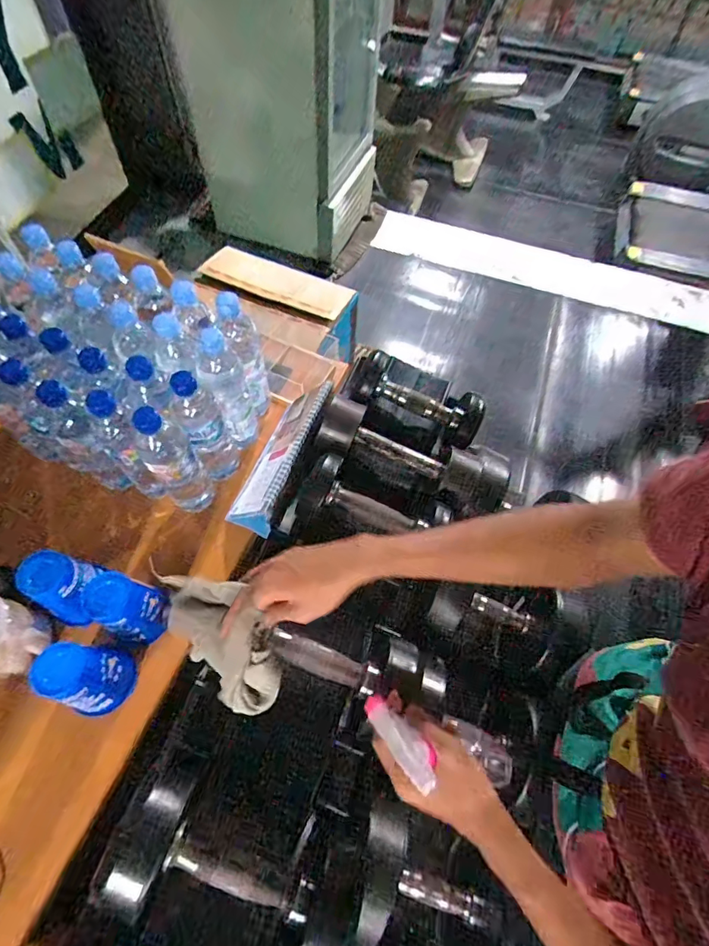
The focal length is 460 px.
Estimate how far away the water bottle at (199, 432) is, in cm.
67.8
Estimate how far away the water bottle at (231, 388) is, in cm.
69.9
